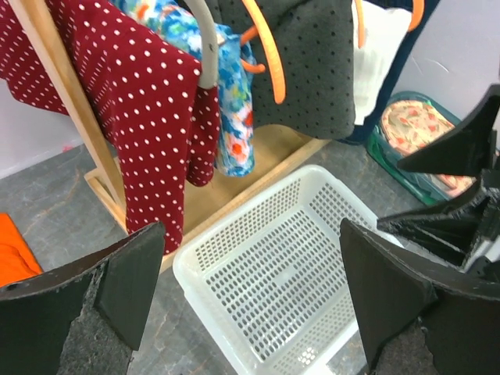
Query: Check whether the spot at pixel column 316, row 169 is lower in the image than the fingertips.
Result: No.
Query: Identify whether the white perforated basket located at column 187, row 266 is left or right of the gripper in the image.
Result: Left, judging by the image.
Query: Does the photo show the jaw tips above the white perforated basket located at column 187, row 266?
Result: Yes.
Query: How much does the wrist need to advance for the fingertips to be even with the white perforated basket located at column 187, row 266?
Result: 6in.
